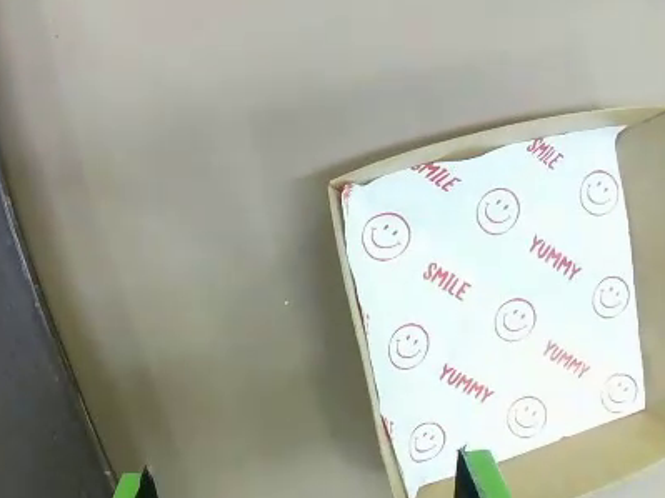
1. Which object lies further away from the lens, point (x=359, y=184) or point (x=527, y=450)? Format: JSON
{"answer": "point (x=527, y=450)"}
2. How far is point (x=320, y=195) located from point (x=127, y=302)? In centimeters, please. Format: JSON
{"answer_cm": 8.2}
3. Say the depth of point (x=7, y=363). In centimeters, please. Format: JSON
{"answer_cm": 21.1}
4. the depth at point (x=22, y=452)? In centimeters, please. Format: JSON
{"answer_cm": 21.8}
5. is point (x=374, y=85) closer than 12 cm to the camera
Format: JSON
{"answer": false}
